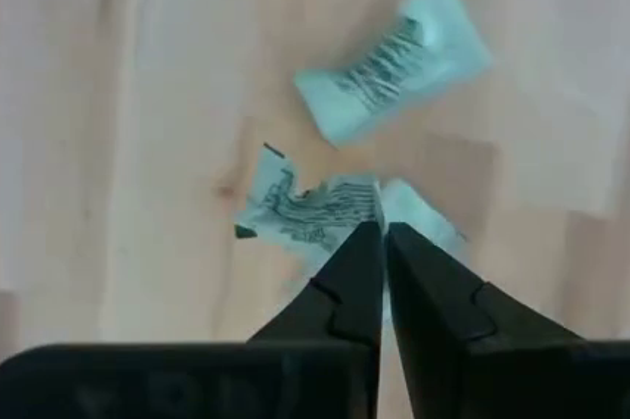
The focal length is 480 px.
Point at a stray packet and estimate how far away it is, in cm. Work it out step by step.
Pixel: (429, 56)
Edge pixels: (306, 105), (468, 19)
Apparent size = sqrt((468 - 306)^2 + (105 - 19)^2) = 183 px
Physical size: about 6.1 cm
Depth = focal length * physical size / apparent size = 480 * 6.1 / 183 = 16.0 cm
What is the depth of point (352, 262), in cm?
8.3
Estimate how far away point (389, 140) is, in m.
0.17
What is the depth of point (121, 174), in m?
0.17
